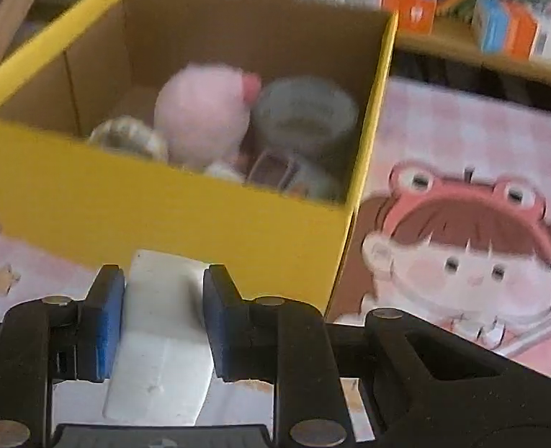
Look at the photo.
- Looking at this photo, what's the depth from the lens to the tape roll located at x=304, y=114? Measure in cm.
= 41.1
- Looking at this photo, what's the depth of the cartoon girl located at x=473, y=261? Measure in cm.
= 37.4
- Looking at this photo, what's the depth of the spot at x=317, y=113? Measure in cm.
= 40.9
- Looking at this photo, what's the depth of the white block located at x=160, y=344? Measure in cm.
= 12.1
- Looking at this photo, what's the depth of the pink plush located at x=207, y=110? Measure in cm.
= 36.1
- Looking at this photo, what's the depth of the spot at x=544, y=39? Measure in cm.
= 48.0
